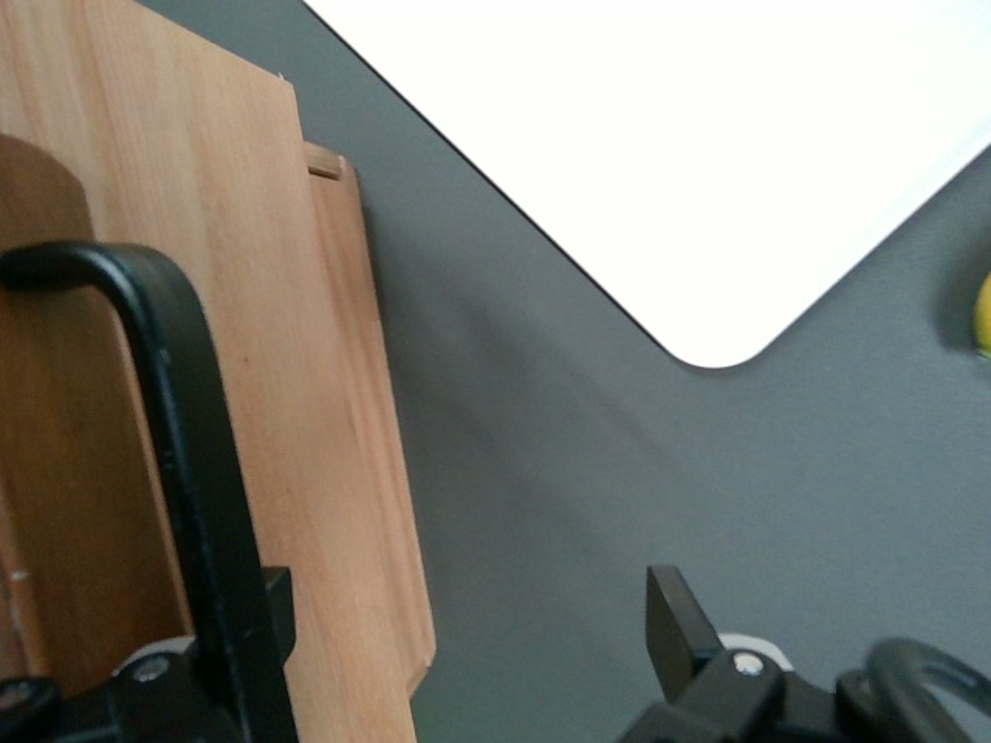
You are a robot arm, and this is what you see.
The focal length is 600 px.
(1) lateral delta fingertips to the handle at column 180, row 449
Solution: 0.045 meters left
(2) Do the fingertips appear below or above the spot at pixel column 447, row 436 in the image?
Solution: below
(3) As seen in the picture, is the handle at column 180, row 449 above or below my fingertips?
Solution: above
